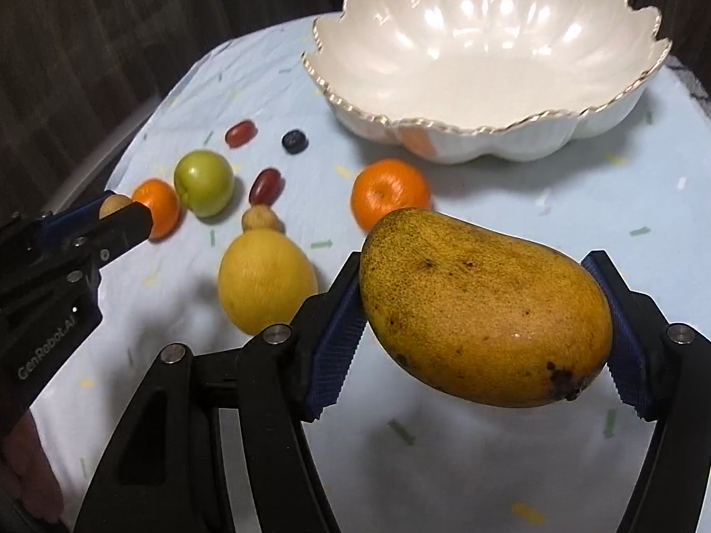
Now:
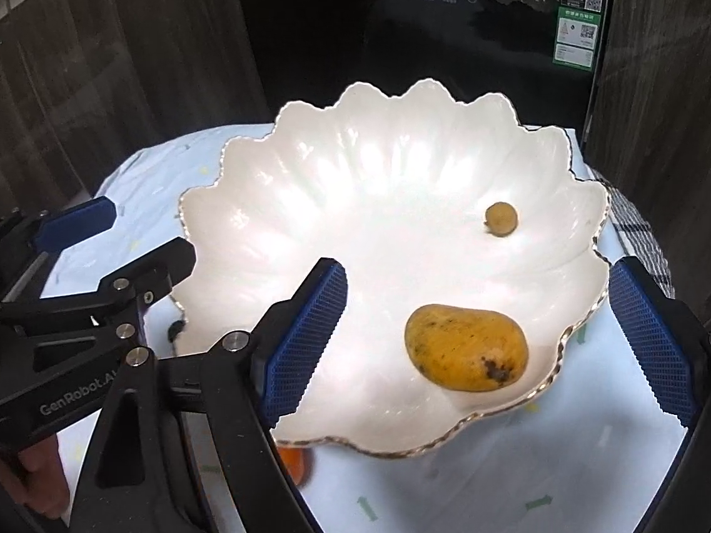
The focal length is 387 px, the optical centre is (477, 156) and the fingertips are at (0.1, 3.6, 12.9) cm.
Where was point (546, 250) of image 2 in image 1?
[613, 62]
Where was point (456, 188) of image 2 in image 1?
[537, 33]
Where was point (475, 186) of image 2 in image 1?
[553, 29]
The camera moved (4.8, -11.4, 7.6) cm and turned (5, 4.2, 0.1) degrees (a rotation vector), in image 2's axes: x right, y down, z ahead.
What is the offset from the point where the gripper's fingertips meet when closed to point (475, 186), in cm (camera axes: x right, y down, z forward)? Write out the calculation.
Match in image 1: (553, 29)
Lens distortion: small
Corrected for the turn = (553, 29) rotated by (-5, -4.2, -0.1) degrees = (522, 67)
Disparity in y = 67 - 186 = -119 px
Pixels from centre = 67 - 156 = -89 px
Depth = (focal length * move down - pixels from centre * move ahead) / disparity = (387 * (-11.4) - (-89) * 7.6) / (-119) = (-4411.8 - (-676.4)) / (-119) = -3735.4 / (-119) = 31.4 cm
Right of the camera = (x - centre x) * depth / focal length = (475 - 477) * 31.4 / 387 = -0.2 cm
Down from the camera = (y - centre y) * depth / focal length = (186 - 156) * 31.4 / 387 = 2.4 cm
Offset = (right, down, depth) - fingertips = (-0.2, 2.4, 31.4) - (0.1, 3.6, 12.9) = (-0.3, -1.2, 18.5) cm
Between the fingers? no
